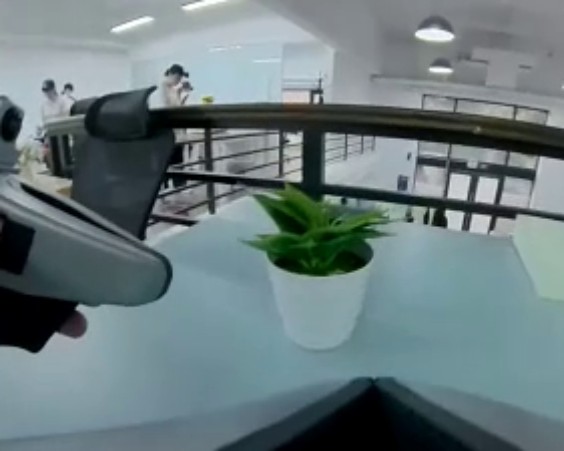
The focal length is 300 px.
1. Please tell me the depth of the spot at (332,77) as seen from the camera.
5.007 meters.
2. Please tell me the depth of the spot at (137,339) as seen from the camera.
0.332 meters.
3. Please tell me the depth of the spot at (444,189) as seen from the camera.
7.518 meters.
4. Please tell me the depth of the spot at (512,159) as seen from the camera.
6.290 meters.
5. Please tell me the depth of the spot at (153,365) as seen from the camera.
0.295 meters.
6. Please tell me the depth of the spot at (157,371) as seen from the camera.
0.287 meters.
